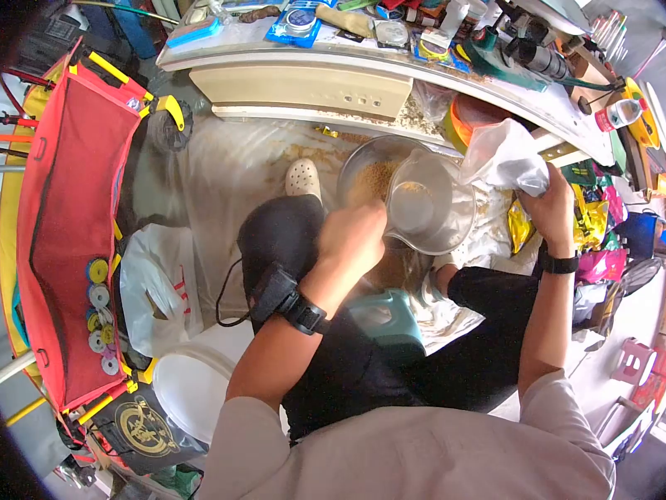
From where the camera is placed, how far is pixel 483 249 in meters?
0.794

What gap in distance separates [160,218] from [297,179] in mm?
559

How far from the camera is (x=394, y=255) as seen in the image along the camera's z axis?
809 millimetres

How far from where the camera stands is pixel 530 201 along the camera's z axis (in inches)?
11.16

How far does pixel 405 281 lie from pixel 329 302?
1.849 feet

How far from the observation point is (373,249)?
1.080ft

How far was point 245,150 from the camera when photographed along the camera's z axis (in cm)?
79.7

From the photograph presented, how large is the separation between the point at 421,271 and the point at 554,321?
1.834 ft

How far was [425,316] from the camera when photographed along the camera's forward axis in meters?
0.821

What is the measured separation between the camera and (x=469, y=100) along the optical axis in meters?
0.542

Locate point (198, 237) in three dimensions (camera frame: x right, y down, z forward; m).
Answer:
(-0.475, -0.042, 0.809)

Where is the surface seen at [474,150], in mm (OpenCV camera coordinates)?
(195, -138, 295)

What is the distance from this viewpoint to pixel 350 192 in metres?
0.768

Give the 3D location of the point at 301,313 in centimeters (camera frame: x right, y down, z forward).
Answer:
(-3.8, 7.4, 29.1)

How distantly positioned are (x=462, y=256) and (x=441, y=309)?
0.197m

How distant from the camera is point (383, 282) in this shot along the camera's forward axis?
806 mm
